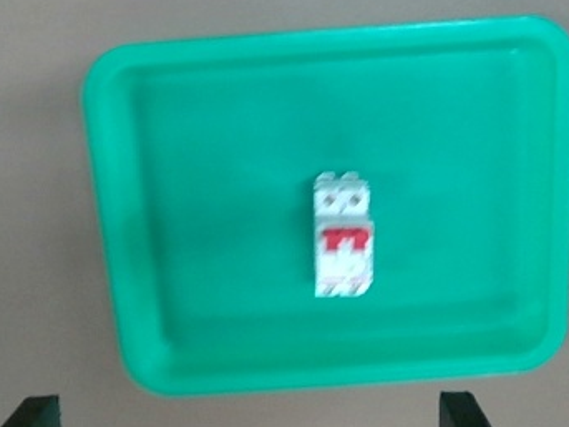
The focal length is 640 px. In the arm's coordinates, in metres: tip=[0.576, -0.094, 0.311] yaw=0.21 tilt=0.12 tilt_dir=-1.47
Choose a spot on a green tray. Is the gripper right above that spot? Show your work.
Green tray: at (452, 113)
Spot straight below the gripper: (279, 150)
Gap right in the picture ~ 0.124 m
Gap up in the picture ~ 0.026 m
Picture right, in the arm's axes = (cos(yaw), sin(yaw)) = (cos(0.21), sin(0.21)) = (0.978, 0.208)
Picture up, in the arm's axes = (-sin(yaw), cos(yaw)) = (-0.208, 0.978)
Move = gap right * picture right + gap up * picture up = 0.124 * (0.978, 0.208) + 0.026 * (-0.208, 0.978) = (0.116, 0.051) m
Goal = tip + move = (0.576, -0.094) + (0.116, 0.051) = (0.692, -0.043) m
Length of the move = sqrt(0.116**2 + 0.051**2) = 0.127 m
Lined up (within 0.02 m)? 0.127 >= 0.02, so no
